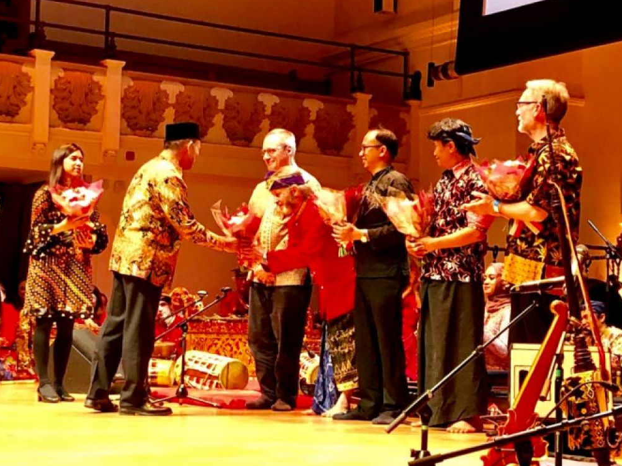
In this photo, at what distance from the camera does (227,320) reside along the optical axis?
34.7 ft

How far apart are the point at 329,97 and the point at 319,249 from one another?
780cm

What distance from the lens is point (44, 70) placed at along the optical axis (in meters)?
12.5

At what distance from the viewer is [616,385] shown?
9.00 ft

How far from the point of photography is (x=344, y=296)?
6.47 m

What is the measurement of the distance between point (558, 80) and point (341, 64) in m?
3.95

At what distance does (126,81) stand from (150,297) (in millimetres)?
7263

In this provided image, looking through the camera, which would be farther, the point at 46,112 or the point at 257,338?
the point at 46,112

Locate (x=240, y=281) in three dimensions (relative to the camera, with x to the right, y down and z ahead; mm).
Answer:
(-720, 502, 12194)

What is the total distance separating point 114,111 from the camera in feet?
42.3

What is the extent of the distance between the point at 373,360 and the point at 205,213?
27.8 ft

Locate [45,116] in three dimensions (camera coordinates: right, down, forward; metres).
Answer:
(-2.79, -1.23, 12.49)

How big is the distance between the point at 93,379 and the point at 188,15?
9.94 metres

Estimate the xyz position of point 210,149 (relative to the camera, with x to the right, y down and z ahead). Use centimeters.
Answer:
(-115, -95, 1355)

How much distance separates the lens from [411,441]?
5.11m

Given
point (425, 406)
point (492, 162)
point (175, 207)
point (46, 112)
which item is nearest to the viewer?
point (425, 406)

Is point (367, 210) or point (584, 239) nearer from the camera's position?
point (367, 210)

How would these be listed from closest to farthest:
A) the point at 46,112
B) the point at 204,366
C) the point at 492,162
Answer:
the point at 492,162 → the point at 204,366 → the point at 46,112

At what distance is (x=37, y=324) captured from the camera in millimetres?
6823

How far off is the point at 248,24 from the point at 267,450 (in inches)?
472

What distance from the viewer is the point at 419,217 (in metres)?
5.72

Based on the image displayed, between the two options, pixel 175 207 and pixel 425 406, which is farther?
pixel 175 207

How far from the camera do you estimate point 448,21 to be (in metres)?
14.8
